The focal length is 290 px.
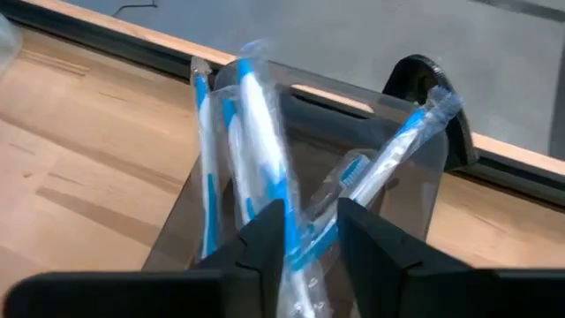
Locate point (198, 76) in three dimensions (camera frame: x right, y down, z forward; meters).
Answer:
(-0.056, -0.051, 0.176)

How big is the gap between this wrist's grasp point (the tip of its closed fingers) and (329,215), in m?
0.050

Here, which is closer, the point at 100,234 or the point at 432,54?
the point at 100,234

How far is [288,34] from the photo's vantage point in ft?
4.414

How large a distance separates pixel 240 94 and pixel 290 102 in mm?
48

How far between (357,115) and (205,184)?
107 millimetres

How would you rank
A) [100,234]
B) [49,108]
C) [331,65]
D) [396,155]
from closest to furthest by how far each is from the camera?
[396,155] < [100,234] < [49,108] < [331,65]

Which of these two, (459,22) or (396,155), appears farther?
(459,22)

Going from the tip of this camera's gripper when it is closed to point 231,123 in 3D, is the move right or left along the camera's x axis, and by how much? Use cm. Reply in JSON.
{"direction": "left", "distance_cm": 4.2}

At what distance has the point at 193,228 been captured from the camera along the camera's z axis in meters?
0.220

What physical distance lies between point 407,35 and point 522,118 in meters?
0.607

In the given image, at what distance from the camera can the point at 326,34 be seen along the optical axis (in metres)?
1.340

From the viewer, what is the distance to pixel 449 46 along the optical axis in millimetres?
1310

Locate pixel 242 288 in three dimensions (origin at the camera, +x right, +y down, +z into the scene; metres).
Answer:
(-0.007, 0.020, 0.043)

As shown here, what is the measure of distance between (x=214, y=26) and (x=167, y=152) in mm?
1328

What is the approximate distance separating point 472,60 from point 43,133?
5.045ft

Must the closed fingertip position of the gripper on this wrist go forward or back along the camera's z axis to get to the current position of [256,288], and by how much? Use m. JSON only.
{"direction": "back", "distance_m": 0.056}

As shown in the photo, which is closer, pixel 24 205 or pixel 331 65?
pixel 24 205

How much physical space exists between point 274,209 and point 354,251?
0.090 feet

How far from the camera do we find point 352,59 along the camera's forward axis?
1.293m

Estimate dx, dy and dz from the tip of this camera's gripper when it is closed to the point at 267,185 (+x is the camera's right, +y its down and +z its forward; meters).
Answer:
(-0.022, -0.005, 0.041)

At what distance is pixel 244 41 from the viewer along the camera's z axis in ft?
4.396

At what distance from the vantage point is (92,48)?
0.281 m

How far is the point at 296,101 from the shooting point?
0.191 m

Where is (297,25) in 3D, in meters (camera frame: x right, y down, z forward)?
(0.043, -0.643, 1.361)

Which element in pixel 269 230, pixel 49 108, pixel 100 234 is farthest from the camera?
pixel 49 108

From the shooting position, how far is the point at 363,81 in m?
1.255
